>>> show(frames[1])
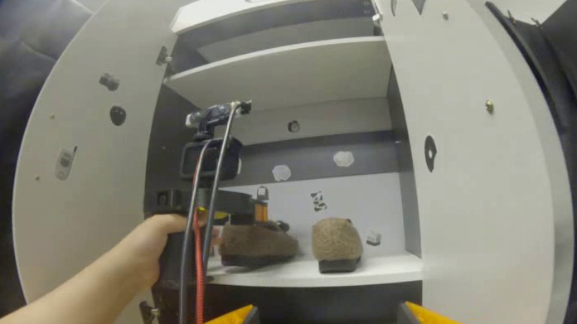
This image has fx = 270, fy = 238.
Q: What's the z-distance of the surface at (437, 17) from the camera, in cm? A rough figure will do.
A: 17 cm
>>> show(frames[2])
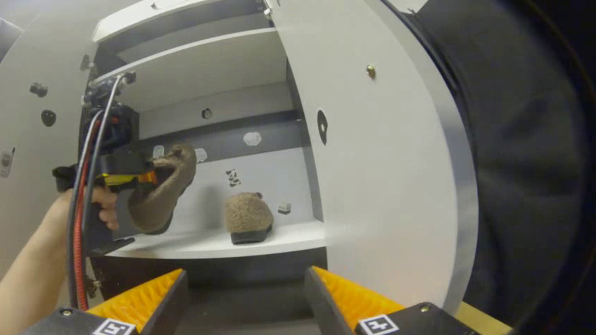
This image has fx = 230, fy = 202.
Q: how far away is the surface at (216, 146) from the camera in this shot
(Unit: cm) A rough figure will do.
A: 60 cm
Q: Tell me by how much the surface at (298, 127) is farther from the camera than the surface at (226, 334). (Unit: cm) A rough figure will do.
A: 35 cm
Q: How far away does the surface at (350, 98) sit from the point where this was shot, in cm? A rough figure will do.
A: 16 cm
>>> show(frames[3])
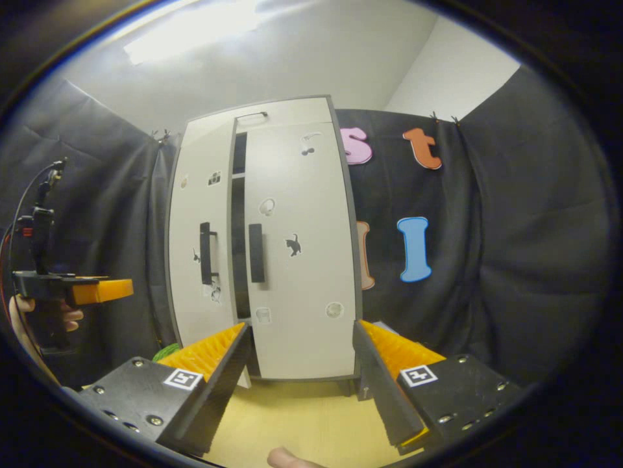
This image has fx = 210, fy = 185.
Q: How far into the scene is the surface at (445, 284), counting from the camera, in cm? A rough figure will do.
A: 80 cm
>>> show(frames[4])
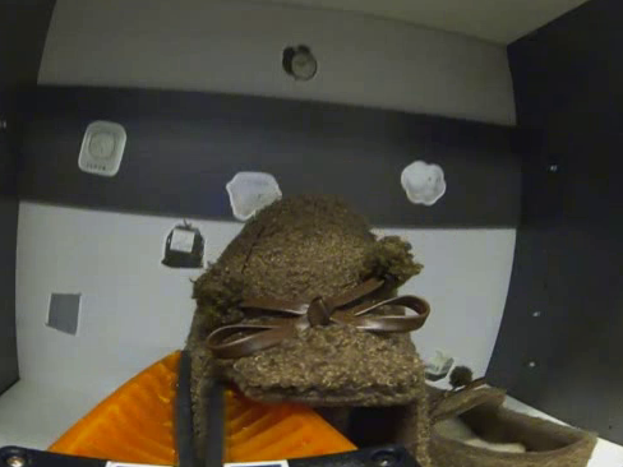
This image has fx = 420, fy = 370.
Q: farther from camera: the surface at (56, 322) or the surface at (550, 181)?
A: the surface at (550, 181)
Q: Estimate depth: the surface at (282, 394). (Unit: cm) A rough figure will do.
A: 12 cm
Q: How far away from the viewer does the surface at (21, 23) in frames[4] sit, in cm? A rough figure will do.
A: 21 cm
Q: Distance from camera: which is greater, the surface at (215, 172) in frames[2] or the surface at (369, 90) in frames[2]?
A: the surface at (215, 172) in frames[2]
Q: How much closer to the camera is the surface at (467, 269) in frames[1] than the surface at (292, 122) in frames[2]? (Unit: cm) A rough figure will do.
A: 48 cm
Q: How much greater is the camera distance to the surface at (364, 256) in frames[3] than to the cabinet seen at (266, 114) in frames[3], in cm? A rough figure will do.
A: 27 cm
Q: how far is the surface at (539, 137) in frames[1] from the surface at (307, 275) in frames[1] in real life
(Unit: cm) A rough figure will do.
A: 35 cm
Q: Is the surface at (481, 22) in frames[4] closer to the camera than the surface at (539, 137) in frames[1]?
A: no
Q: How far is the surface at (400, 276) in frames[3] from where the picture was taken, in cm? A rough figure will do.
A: 83 cm
